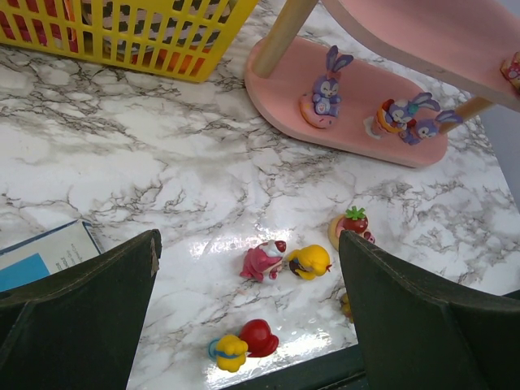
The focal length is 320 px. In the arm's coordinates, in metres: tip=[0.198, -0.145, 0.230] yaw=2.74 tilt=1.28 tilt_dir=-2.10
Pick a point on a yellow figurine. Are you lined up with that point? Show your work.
Yellow figurine: at (309, 262)
Spot straight below the gripper: (171, 287)
Error right in the picture ≈ 0.141 m
Error up in the picture ≈ 0.028 m
Picture right, in the arm's axes = (cos(yaw), sin(yaw)) = (cos(2.74), sin(2.74)) = (-0.920, 0.391)
Picture up, in the arm's axes = (-sin(yaw), cos(yaw)) = (-0.391, -0.920)
Move = error right * picture right + error up * picture up = 0.141 * (-0.920, 0.391) + 0.028 * (-0.391, -0.920) = (-0.141, 0.029) m
New position = tip + move = (0.198, -0.145) + (-0.141, 0.029) = (0.057, -0.116) m
Length of the move = sqrt((-0.141)^2 + 0.029^2) = 0.144 m
Lined up (within 0.02 m)? 0.144 >= 0.02, so no
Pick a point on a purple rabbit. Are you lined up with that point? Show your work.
Purple rabbit: at (426, 127)
Spot straight below the gripper: (171, 287)
Error right in the picture ≈ 0.345 m
Error up in the picture ≈ 0.243 m
Picture right, in the arm's axes = (cos(yaw), sin(yaw)) = (cos(2.74), sin(2.74)) = (-0.920, 0.391)
Picture up, in the arm's axes = (-sin(yaw), cos(yaw)) = (-0.391, -0.920)
Move = error right * picture right + error up * picture up = 0.345 * (-0.920, 0.391) + 0.243 * (-0.391, -0.920) = (-0.412, -0.089) m
New position = tip + move = (0.198, -0.145) + (-0.412, -0.089) = (-0.214, -0.234) m
Length of the move = sqrt((-0.412)^2 + (-0.089)^2) = 0.422 m
Lined up (within 0.02 m)? 0.422 >= 0.02, so no
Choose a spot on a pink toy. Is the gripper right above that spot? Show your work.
Pink toy: at (262, 260)
Spot straight below the gripper: (171, 287)
Error right in the picture ≈ 0.082 m
Error up in the picture ≈ 0.025 m
Picture right, in the arm's axes = (cos(yaw), sin(yaw)) = (cos(2.74), sin(2.74)) = (-0.920, 0.391)
Picture up, in the arm's axes = (-sin(yaw), cos(yaw)) = (-0.391, -0.920)
Move = error right * picture right + error up * picture up = 0.082 * (-0.920, 0.391) + 0.025 * (-0.391, -0.920) = (-0.085, 0.009) m
New position = tip + move = (0.198, -0.145) + (-0.085, 0.009) = (0.113, -0.136) m
Length of the move = sqrt((-0.085)^2 + 0.009^2) = 0.085 m
Lined up (within 0.02 m)? 0.085 >= 0.02, so no
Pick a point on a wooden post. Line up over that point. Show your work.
Wooden post: at (295, 12)
Spot straight below the gripper: (171, 287)
Error right in the picture ≈ 0.081 m
Error up in the picture ≈ 0.283 m
Picture right, in the arm's axes = (cos(yaw), sin(yaw)) = (cos(2.74), sin(2.74)) = (-0.920, 0.391)
Picture up, in the arm's axes = (-sin(yaw), cos(yaw)) = (-0.391, -0.920)
Move = error right * picture right + error up * picture up = 0.081 * (-0.920, 0.391) + 0.283 * (-0.391, -0.920) = (-0.185, -0.229) m
New position = tip + move = (0.198, -0.145) + (-0.185, -0.229) = (0.013, -0.374) m
Length of the move = sqrt((-0.185)^2 + (-0.229)^2) = 0.294 m
Lined up to begin with (within 0.02 m)? 0.294 >= 0.02, so no
